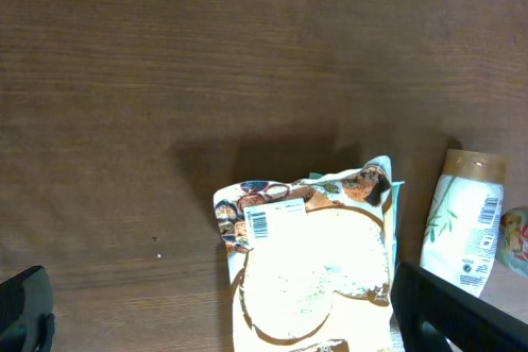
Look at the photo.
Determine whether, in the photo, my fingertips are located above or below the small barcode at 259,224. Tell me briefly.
In the photo, the fingertips are below the small barcode at 259,224.
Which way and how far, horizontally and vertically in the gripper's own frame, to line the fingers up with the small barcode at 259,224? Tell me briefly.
It's 30 mm right and 96 mm down.
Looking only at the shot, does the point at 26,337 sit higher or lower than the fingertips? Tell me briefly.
The point at 26,337 is lower in the shot.
